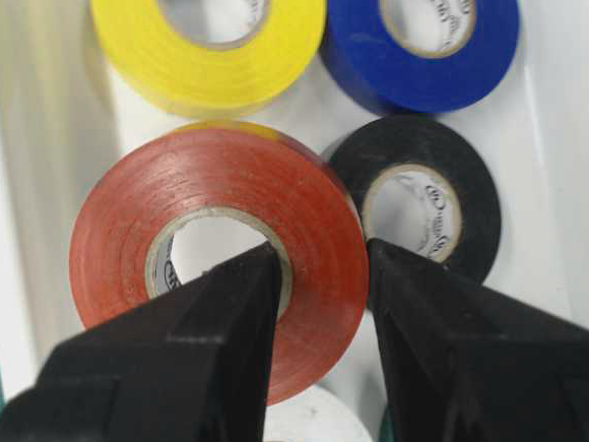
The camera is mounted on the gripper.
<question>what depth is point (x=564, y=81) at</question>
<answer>10.0 in</answer>
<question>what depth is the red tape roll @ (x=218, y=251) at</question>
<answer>9.0 in</answer>
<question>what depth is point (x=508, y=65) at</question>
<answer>9.4 in</answer>
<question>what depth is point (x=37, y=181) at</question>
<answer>7.6 in</answer>
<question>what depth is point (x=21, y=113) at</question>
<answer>7.4 in</answer>
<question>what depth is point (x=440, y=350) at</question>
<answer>3.3 in</answer>
